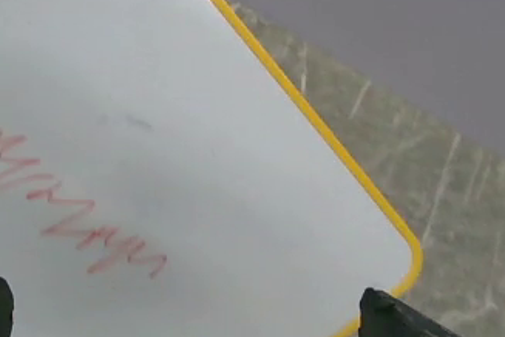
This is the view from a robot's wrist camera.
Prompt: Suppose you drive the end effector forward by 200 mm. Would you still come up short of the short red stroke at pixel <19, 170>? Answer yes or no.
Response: no

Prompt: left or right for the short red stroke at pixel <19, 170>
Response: left

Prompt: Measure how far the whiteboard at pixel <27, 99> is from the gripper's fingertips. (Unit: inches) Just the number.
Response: 9.3

